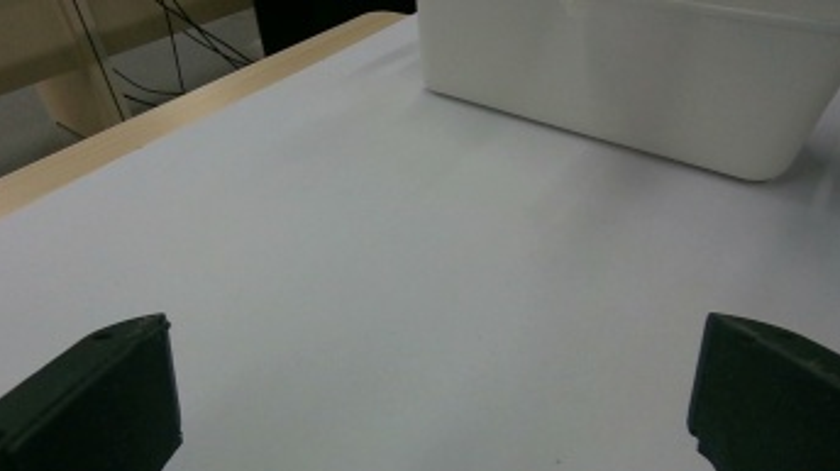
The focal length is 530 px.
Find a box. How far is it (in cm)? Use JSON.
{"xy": [655, 74], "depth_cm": 31.1}
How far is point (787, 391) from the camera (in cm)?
7.4
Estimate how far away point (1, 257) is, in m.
0.302
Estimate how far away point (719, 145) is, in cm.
31.4
